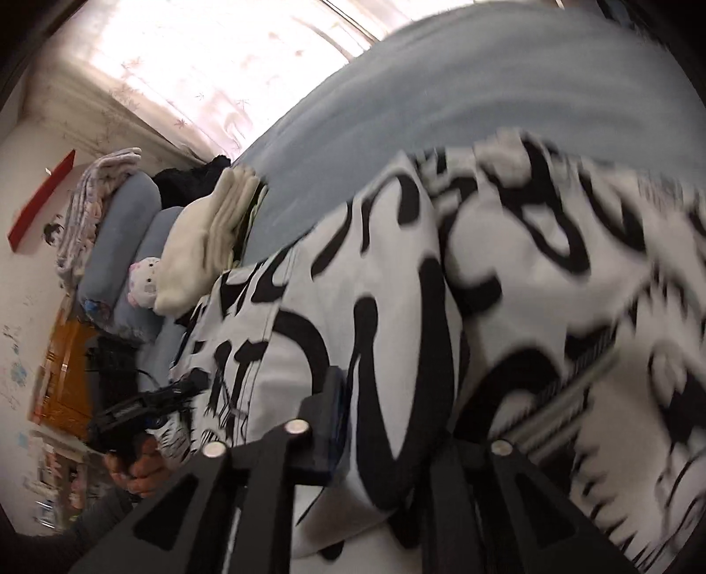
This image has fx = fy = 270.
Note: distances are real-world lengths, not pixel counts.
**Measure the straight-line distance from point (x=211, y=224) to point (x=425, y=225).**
16.6 inches.

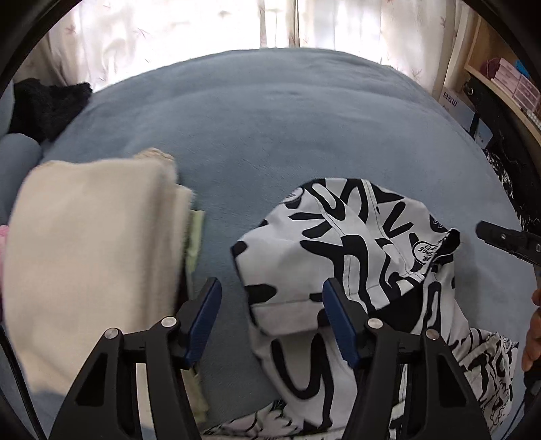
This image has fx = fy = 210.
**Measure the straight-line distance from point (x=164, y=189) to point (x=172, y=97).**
15.6 inches.

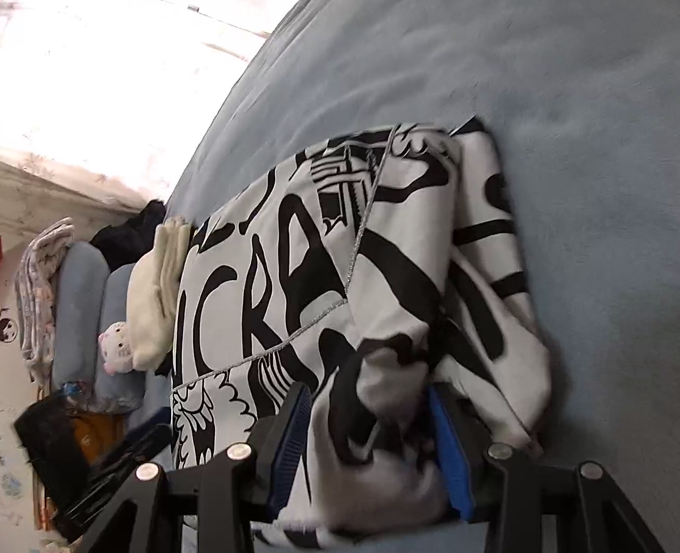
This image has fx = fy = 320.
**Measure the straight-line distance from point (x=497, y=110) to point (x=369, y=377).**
6.8 inches.

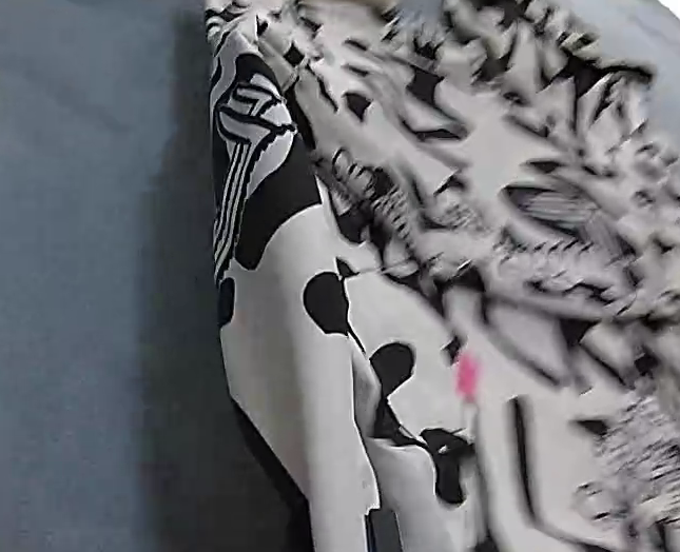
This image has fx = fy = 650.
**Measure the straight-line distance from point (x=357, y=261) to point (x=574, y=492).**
6.0 inches.

